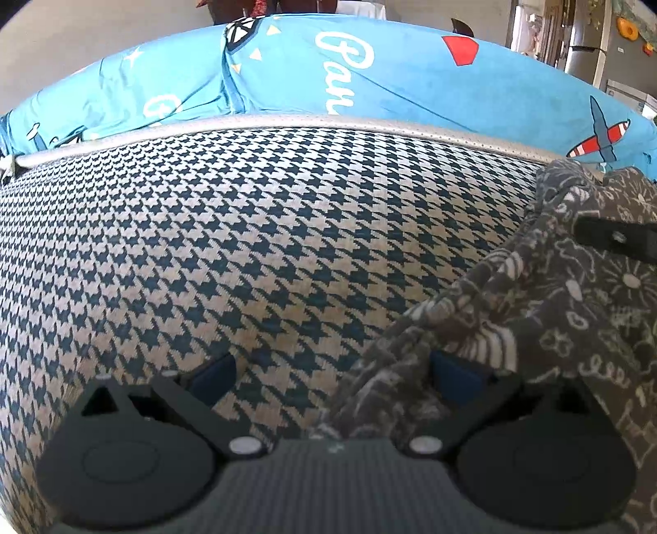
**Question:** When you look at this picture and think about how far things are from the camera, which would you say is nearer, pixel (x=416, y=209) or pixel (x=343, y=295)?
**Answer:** Pixel (x=343, y=295)

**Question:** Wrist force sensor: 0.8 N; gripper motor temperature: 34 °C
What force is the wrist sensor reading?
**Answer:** 0.8 N

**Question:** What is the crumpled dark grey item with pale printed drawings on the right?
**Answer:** A piece of patterned fabric

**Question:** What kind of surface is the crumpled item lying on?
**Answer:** It is lying on a padded surface covered in houndstooth-patterned fabric.

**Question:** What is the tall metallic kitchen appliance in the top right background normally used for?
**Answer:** It looks like a fridge, which is used for keeping food cold.

